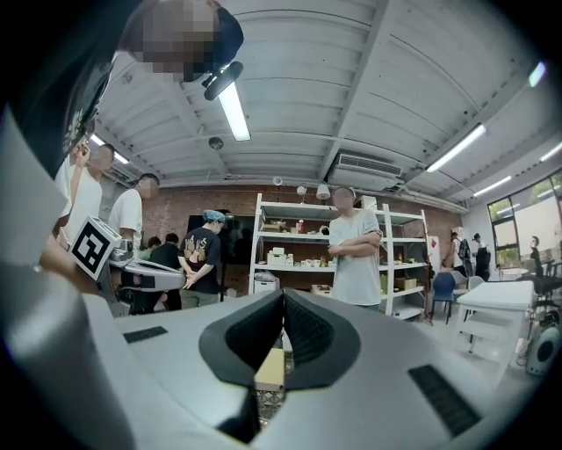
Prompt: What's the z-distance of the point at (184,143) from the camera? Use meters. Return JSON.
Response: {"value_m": 1.727}

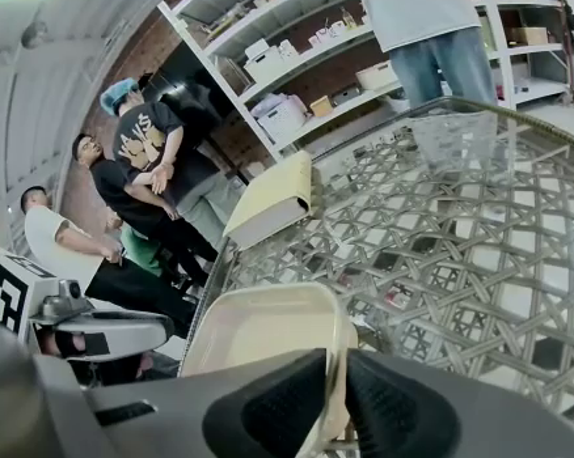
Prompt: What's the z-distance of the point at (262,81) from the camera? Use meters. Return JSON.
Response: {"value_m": 1.187}

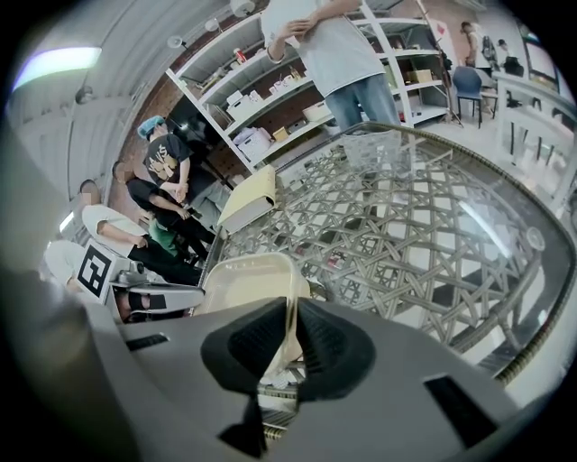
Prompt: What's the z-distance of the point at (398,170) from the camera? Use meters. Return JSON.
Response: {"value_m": 0.187}

